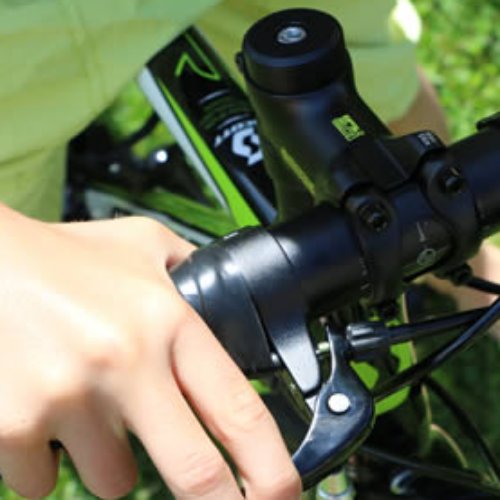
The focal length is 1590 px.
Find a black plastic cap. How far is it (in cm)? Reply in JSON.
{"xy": [295, 53], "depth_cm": 50.9}
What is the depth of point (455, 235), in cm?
50.6
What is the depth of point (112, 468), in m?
0.472
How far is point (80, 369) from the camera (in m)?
0.456
